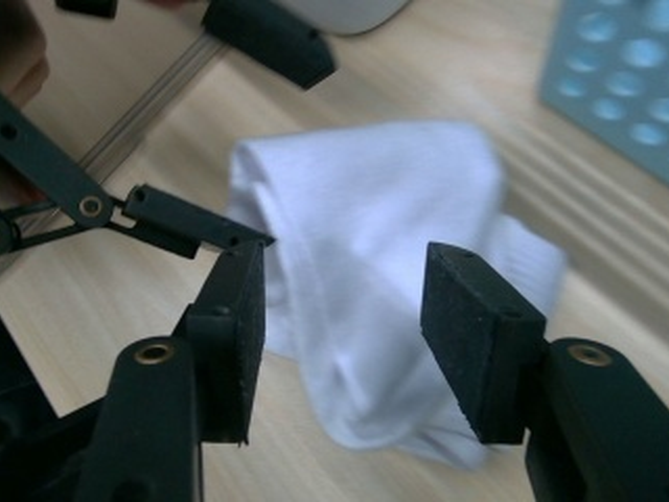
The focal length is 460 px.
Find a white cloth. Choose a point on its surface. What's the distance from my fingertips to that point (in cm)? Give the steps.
Where the fingertips would meet: at (342, 276), depth ≈ 11.2 cm
White cloth: at (360, 193), depth ≈ 13.9 cm
Forward = object depth - fingertip depth = 13.9 - 11.2 = 2.7 cm
Right of the fingertips ≈ 0.8 cm
Down from the fingertips ≈ -2.4 cm
Distance = √(forward² + right² + down²) = √(2.7² + 0.8² + (-2.4)²) = 3.7 cm
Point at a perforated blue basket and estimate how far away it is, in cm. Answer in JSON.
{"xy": [647, 72], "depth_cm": 13.2}
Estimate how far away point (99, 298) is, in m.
0.22
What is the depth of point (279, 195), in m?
0.13
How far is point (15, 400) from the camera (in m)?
0.23
